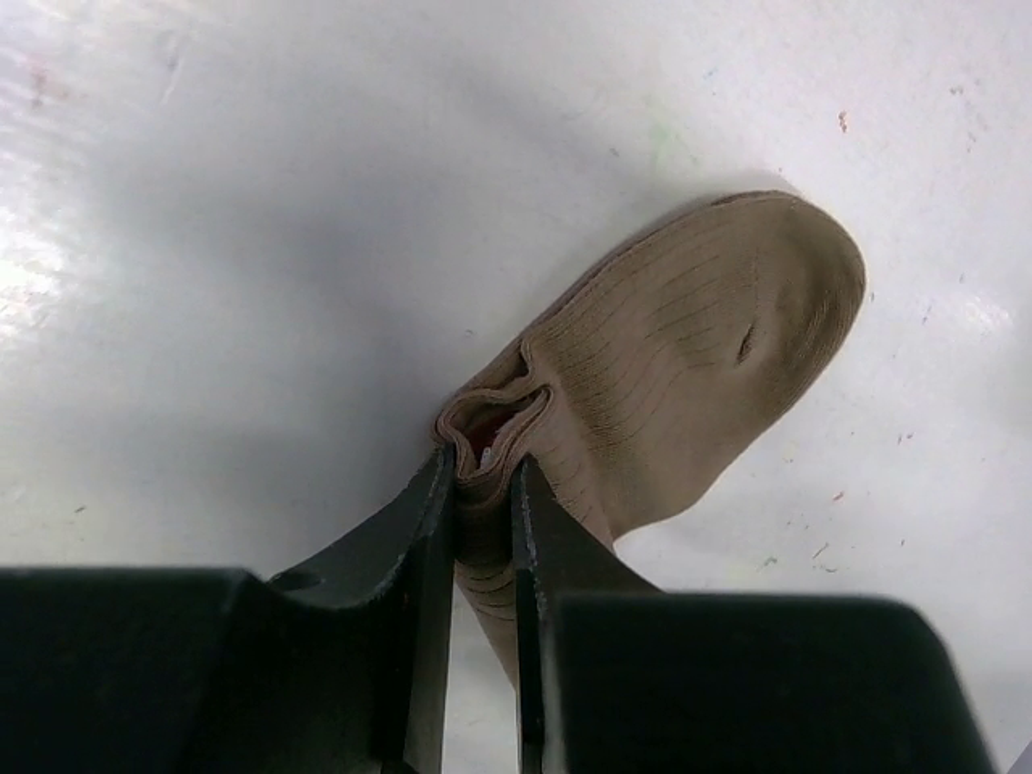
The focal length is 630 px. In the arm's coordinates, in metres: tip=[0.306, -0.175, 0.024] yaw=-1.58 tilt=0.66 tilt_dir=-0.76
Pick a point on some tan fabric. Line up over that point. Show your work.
Tan fabric: at (694, 337)
Where the gripper would land: (488, 466)
Offset right in the image ≈ 0.071 m
Offset up in the image ≈ 0.018 m
Image right, in the arm's axes = (cos(yaw), sin(yaw)) = (cos(-1.58), sin(-1.58)) = (-0.009, -1.000)
Image up, in the arm's axes = (-sin(yaw), cos(yaw)) = (1.000, -0.009)
Move = offset right * image right + offset up * image up = 0.071 * (-0.009, -1.000) + 0.018 * (1.000, -0.009) = (0.017, -0.071) m
Goal = tip + move = (0.306, -0.175) + (0.017, -0.071) = (0.323, -0.246) m
Length of the move = sqrt(0.017^2 + (-0.071)^2) = 0.073 m
Lined up before the move (within 0.02 m)? 0.073 >= 0.02, so no
